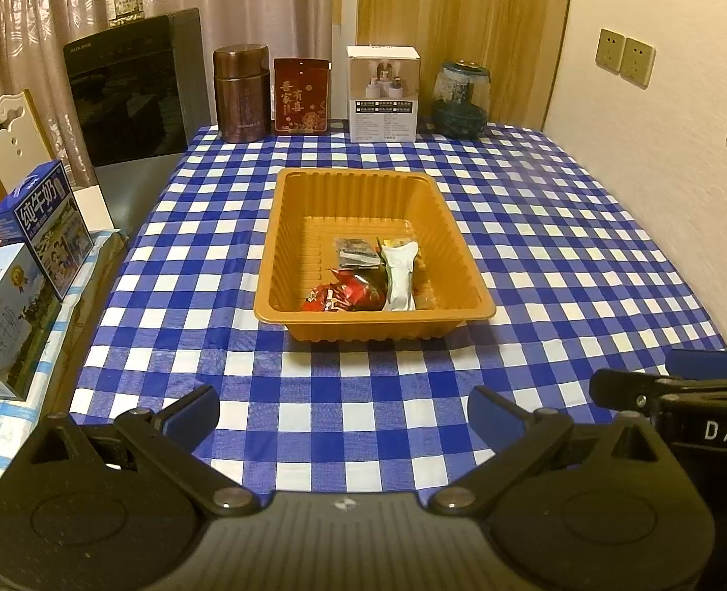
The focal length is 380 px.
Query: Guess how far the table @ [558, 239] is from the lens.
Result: Looks like 530 mm.
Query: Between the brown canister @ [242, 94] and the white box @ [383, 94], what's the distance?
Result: Best guess: 271 mm.
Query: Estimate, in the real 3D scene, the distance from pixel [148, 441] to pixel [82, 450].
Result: That's roughly 17 mm.
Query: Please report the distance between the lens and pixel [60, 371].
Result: The depth is 627 mm.
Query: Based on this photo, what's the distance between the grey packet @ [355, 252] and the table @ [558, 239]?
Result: 339 mm or so.
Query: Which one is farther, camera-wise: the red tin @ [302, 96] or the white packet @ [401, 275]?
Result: The red tin, I'd say.
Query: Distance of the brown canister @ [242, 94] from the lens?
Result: I'd estimate 632 mm.
